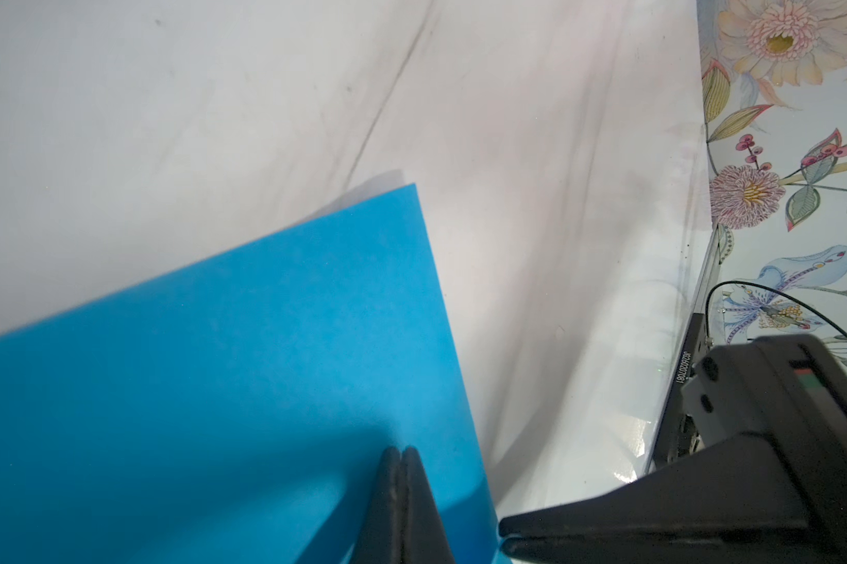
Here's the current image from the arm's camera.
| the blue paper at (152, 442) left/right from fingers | 4.4 centimetres left |
